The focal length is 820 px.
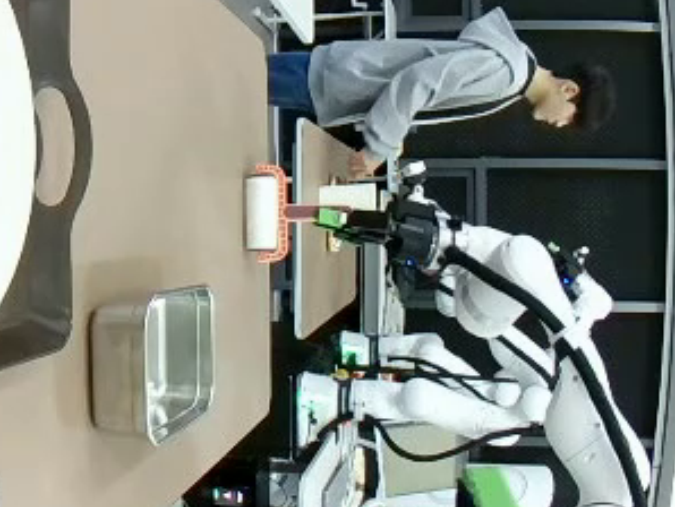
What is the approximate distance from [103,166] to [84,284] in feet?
0.35

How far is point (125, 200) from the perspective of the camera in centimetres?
72.9

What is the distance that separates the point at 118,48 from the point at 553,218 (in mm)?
4316

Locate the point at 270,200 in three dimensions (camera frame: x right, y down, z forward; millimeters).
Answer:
(-96, -77, 1191)

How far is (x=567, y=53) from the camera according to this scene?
4.69 metres

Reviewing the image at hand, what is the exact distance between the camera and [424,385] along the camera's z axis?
85.82 inches

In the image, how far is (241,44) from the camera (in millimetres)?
1136

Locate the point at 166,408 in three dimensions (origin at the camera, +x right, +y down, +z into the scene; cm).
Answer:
(-16.3, 15.0, 77.4)

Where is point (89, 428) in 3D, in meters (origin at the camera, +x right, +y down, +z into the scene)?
(-0.203, 0.146, 0.649)

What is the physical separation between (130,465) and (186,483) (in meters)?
0.17

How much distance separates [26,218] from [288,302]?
1.67m

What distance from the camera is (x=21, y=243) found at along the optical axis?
49.3 cm

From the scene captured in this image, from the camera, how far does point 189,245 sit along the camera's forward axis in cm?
90.6

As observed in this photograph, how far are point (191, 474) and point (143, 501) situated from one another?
14.3 cm

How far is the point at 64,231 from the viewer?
0.55 meters

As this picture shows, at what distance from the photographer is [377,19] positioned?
15.526 feet

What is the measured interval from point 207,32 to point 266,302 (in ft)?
1.50

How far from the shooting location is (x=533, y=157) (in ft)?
15.64
